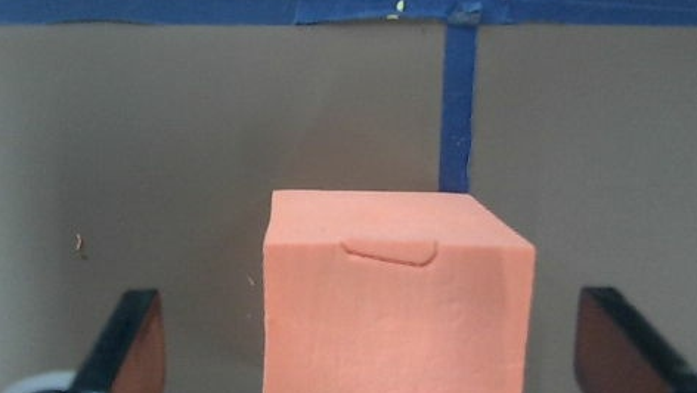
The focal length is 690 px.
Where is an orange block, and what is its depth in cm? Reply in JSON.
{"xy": [399, 290], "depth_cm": 15.5}
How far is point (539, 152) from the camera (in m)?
0.214
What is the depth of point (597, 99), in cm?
21.2
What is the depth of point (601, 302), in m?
0.135
